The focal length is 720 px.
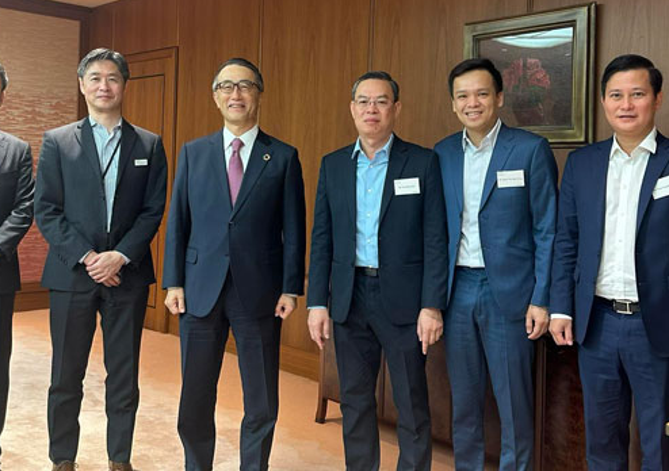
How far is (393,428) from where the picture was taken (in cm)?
414

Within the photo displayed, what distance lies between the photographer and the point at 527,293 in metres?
2.76

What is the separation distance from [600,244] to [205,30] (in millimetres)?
4764

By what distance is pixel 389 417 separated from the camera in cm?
398

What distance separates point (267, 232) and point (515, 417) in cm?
122

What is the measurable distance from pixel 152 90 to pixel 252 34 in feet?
5.23

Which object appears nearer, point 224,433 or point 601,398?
point 601,398

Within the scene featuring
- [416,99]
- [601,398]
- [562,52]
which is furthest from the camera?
[416,99]

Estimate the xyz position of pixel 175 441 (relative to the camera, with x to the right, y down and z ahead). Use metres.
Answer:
(-0.85, 1.10, 3.82)

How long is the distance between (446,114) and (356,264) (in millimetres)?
1967

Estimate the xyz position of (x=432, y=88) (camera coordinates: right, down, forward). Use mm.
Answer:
(624, -935, 4609)

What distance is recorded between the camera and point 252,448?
305 centimetres

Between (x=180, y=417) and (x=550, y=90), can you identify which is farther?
(x=550, y=90)

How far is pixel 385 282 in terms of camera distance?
279cm

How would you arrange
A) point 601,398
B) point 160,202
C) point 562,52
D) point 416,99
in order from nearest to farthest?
point 601,398 → point 160,202 → point 562,52 → point 416,99

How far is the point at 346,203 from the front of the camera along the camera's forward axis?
9.45 feet

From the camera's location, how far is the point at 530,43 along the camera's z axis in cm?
400

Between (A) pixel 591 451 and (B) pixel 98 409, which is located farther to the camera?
(B) pixel 98 409

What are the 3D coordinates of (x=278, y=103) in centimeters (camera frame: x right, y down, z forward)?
(-45, -104, 570)

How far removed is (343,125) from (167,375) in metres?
2.23

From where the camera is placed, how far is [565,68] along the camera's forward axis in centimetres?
385

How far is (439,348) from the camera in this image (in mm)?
3615

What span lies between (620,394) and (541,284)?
0.48 m
